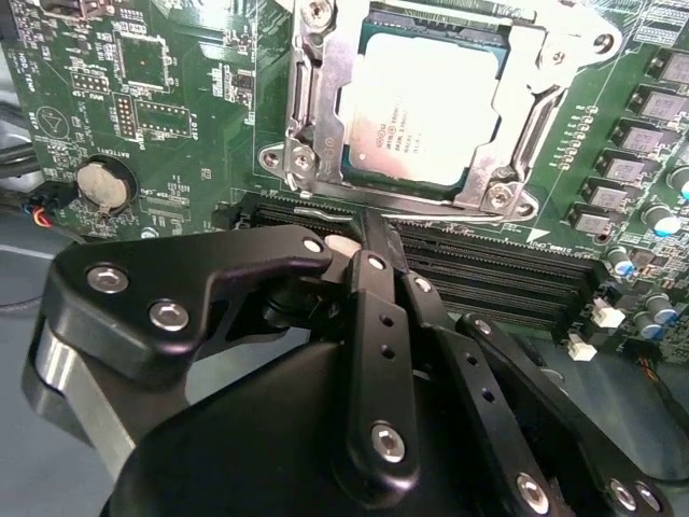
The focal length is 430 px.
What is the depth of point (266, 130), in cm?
15.2
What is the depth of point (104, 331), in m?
0.065
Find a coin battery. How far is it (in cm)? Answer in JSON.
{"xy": [102, 186], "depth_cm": 16.8}
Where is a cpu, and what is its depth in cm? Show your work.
Location: (425, 113)
Endpoints: (348, 98), (496, 122)
Size in the image = √((496 − 348)² + (122 − 98)²) = 150 px
True size ≈ 4.7 cm
Depth = focal length × true size / size in the image = 430 × 4.7 / 150 = 13.5 cm
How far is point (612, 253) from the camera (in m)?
0.161
